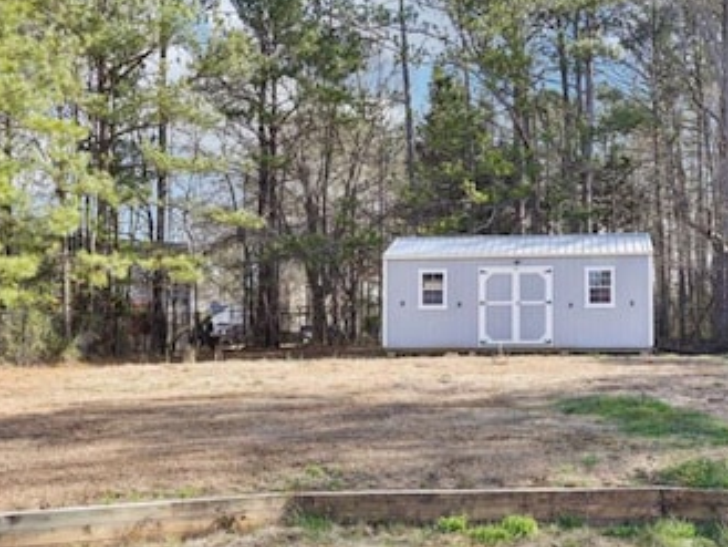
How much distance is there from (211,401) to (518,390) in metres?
3.39

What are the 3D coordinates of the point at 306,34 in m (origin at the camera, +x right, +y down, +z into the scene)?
(-1.37, -5.99, 22.87)

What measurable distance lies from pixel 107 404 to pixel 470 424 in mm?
4519

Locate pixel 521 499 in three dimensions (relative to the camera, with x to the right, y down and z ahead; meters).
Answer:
(0.83, 1.20, 4.45)

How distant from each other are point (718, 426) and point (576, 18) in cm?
1836

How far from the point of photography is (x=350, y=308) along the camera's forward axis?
24239 mm

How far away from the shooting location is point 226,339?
24638 mm

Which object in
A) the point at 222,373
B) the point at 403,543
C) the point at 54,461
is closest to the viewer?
the point at 403,543

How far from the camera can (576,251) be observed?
55.5ft

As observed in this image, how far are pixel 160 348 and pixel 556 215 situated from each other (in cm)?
1036

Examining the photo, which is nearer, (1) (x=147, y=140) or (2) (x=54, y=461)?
(2) (x=54, y=461)

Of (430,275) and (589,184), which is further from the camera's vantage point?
(589,184)

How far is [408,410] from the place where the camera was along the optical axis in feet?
27.0

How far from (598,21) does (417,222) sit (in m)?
7.29

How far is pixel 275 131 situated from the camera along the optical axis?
23874 mm

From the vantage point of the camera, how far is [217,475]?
547cm

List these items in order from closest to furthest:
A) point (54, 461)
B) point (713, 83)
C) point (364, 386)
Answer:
point (54, 461) < point (364, 386) < point (713, 83)

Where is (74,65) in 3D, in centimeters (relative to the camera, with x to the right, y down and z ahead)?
(-533, -383, 1745)

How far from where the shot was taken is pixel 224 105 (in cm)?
2285

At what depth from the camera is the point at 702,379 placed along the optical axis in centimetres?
1027

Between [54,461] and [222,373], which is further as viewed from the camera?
[222,373]

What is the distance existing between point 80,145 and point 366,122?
26.1 feet

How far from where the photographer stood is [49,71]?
15.1 metres
